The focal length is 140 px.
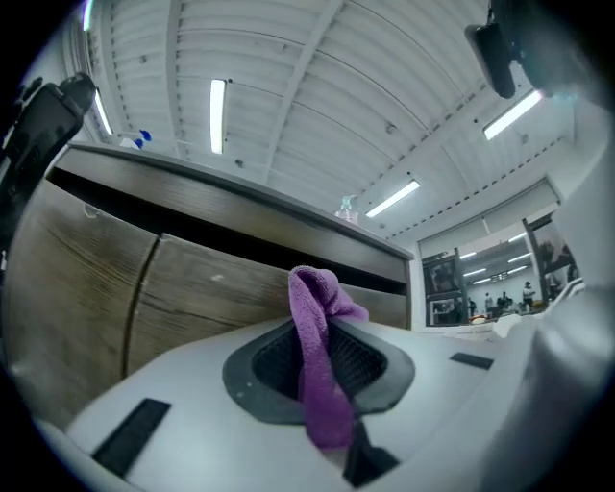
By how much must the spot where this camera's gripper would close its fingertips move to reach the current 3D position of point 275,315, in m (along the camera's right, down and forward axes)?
(-0.043, 0.019, 0.028)

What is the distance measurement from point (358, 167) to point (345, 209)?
2382mm

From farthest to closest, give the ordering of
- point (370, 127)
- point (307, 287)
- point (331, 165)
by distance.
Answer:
point (331, 165)
point (370, 127)
point (307, 287)

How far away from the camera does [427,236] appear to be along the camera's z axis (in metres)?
3.117

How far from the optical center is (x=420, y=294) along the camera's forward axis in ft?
9.441

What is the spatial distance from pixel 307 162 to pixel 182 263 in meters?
2.695

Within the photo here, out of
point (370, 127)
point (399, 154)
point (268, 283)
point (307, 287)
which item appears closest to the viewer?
point (307, 287)

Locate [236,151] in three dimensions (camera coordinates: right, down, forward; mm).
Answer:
(-1342, -1730, 2235)

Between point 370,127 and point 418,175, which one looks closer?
point 370,127

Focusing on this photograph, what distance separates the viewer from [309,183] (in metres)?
2.795

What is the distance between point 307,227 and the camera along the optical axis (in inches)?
7.28

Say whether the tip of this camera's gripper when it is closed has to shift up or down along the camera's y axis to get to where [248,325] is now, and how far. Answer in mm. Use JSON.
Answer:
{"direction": "down", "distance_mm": 24}

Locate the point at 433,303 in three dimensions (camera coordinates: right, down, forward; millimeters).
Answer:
(2883, 1353, 2641)

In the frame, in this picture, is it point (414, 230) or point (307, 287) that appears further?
point (414, 230)

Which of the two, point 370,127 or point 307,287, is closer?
point 307,287

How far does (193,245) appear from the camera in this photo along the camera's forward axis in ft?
0.409

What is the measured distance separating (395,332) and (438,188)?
3485 millimetres

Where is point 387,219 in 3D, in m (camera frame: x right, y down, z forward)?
(1.976, -0.652, 3.408)

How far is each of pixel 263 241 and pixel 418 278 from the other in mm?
4062

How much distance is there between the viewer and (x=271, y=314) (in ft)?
0.448

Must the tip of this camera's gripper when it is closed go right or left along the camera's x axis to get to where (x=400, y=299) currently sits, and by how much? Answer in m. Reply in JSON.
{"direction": "right", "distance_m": 0.152}

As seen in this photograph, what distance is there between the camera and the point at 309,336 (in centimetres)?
8.6

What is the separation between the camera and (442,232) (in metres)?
2.832

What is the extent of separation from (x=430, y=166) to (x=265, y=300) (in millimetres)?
3036

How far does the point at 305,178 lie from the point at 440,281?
3803 mm

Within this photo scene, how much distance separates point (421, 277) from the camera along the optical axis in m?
3.048

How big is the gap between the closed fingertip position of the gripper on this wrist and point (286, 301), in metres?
0.050
